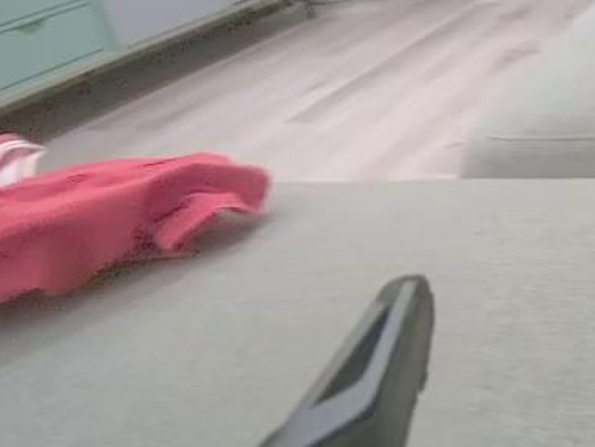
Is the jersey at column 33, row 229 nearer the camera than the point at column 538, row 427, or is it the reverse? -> Going with the point at column 538, row 427.
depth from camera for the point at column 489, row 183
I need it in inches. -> 19.3 in, roughly.
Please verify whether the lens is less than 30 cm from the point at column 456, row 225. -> No.
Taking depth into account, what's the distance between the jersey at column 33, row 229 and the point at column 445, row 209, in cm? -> About 21.7 cm apart.
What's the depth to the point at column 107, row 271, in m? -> Estimated at 0.526 m.
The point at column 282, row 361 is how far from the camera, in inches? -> 14.0 in or so.
